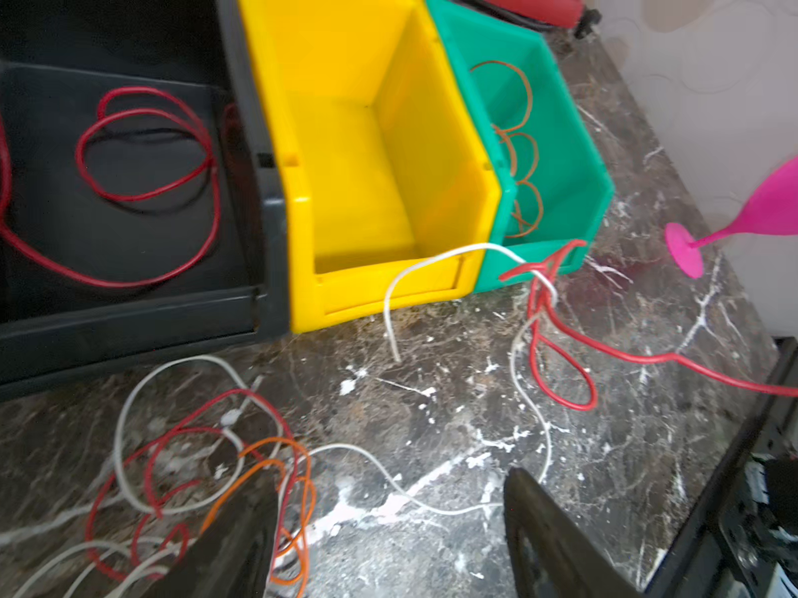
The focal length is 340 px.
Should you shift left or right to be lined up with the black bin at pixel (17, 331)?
left

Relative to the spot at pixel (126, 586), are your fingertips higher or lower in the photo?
higher

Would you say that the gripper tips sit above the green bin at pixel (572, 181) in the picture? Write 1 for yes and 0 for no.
0

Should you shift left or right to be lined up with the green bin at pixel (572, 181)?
right

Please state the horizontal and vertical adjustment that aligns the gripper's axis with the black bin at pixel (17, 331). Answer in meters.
left: 0.127 meters, then up: 0.028 meters

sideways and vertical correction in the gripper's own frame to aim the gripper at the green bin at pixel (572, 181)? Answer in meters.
right: 0.142 meters, then up: 0.046 meters

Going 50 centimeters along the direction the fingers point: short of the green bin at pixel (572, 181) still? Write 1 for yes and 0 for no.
0

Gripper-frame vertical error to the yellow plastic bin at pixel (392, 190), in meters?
up: 0.041 meters

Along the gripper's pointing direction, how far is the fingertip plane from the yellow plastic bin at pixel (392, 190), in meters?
0.202 meters

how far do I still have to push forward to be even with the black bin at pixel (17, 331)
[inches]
1.4 inches

